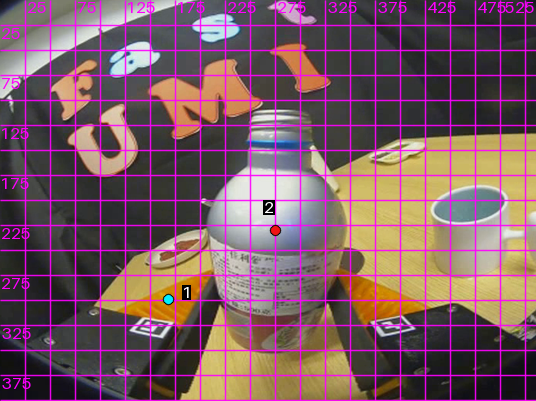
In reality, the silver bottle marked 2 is 6 cm wide.
